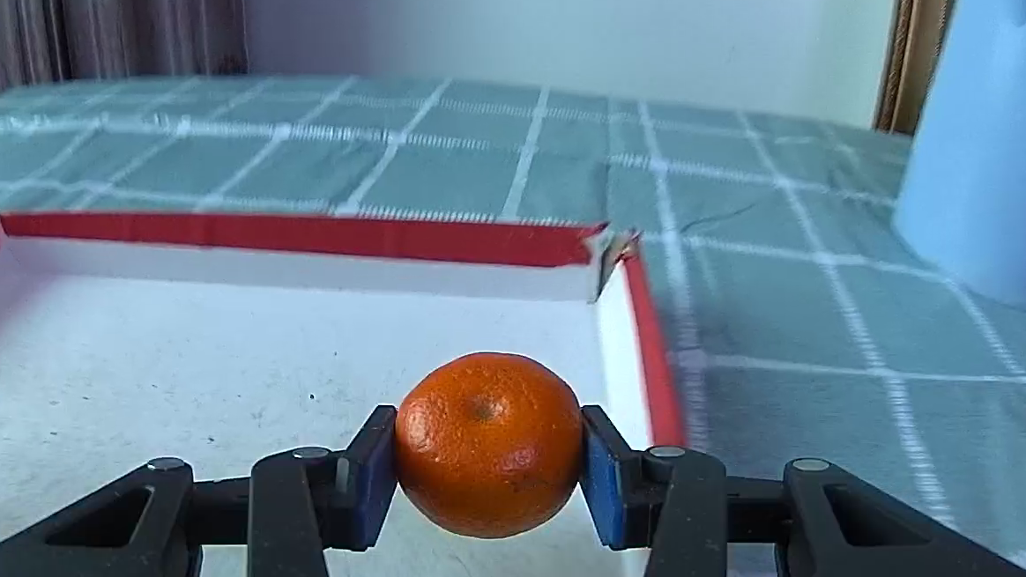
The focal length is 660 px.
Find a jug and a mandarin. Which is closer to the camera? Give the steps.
Jug: pixel (1006, 191), depth ≈ 28.9 cm
Mandarin: pixel (492, 425), depth ≈ 12.1 cm
Depths: 12.1 < 28.9
Closer: mandarin
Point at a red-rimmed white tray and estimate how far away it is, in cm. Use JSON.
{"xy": [90, 346], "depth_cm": 24.4}
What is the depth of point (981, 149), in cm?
30.0
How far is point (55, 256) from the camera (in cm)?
29.0
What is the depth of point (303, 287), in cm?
28.8
